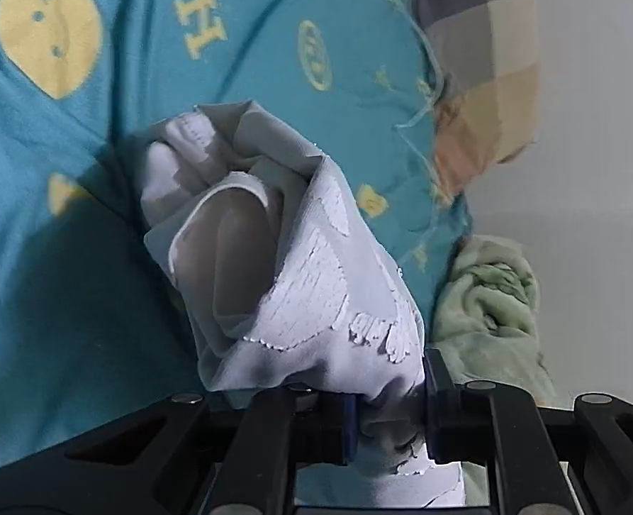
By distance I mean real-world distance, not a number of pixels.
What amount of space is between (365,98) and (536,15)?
0.660 metres

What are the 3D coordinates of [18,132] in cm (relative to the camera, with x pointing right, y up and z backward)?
(-13.5, 5.3, -20.5)

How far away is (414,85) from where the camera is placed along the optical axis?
0.850m

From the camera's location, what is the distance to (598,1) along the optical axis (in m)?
1.083

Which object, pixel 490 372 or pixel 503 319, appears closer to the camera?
pixel 490 372

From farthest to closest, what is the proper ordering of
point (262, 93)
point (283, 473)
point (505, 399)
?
point (262, 93)
point (505, 399)
point (283, 473)

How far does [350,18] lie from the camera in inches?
23.90

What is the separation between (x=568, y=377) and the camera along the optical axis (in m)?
1.120

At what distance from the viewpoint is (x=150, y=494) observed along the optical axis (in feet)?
0.218

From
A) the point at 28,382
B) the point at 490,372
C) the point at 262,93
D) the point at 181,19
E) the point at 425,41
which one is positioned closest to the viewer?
the point at 28,382

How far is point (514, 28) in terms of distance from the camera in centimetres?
101.2

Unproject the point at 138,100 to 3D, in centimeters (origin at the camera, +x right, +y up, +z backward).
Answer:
(-10.2, 8.6, -27.7)

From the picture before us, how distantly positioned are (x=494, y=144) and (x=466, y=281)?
1.179 ft

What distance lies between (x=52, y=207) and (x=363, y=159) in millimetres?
462

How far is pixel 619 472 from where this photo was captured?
0.212 feet

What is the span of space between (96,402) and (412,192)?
28.23 inches

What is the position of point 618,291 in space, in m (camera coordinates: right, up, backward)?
(0.796, -0.096, -1.247)

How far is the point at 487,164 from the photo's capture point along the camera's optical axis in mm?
1184

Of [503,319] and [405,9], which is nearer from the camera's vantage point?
[405,9]

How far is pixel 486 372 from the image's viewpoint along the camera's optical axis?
0.761m

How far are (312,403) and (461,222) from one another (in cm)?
114.4

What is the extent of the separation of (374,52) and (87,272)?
0.564 m
